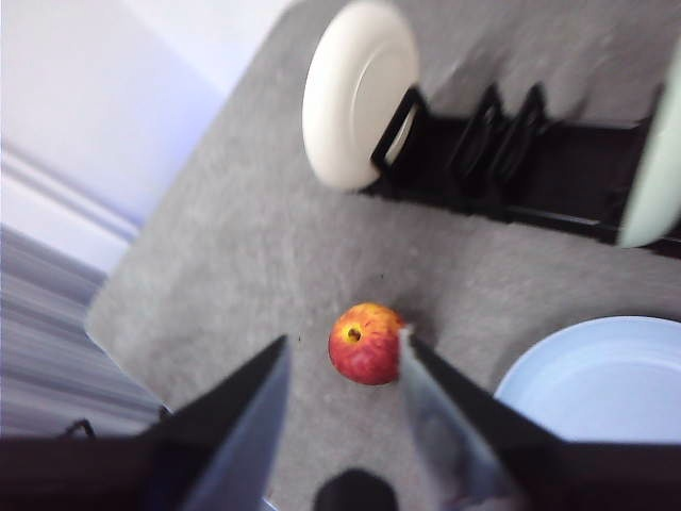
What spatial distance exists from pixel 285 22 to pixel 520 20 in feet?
1.747

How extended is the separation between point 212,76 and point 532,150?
74.7 cm

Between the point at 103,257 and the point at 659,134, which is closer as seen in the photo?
the point at 659,134

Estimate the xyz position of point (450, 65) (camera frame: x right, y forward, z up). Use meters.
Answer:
(0.132, 0.623, 0.244)

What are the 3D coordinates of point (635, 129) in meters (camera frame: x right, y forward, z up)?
(0.257, 0.432, 0.112)

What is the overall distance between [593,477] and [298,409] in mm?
484

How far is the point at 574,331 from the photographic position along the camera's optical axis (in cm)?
36.9

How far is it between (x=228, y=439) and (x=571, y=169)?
45.0cm

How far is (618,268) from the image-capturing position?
395mm

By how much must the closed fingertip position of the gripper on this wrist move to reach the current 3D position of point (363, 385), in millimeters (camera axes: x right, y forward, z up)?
(15, 345, -106)

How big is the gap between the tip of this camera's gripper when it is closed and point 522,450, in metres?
0.069

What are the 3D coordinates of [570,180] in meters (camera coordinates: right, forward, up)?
(0.206, 0.448, 0.068)

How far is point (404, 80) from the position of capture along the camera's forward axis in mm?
519

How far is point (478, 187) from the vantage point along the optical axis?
0.479m

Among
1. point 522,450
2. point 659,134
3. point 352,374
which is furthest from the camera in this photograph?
point 352,374

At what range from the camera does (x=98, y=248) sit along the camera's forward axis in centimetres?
100.6

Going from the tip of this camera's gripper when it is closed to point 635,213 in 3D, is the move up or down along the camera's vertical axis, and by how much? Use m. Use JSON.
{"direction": "up", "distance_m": 0.050}

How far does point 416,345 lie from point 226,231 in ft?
2.129

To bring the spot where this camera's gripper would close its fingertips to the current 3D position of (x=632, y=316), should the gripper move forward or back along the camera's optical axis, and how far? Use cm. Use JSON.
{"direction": "forward", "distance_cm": 21.6}

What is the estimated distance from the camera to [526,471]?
65 mm

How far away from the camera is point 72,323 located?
104.9 centimetres

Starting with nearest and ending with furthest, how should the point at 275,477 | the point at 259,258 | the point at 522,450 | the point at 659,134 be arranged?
the point at 522,450
the point at 659,134
the point at 275,477
the point at 259,258

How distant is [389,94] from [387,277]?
0.638 ft

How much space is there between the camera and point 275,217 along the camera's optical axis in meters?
0.684

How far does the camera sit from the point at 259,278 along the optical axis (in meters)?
0.643

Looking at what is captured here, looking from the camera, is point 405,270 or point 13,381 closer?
point 405,270

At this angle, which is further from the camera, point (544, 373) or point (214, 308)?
point (214, 308)
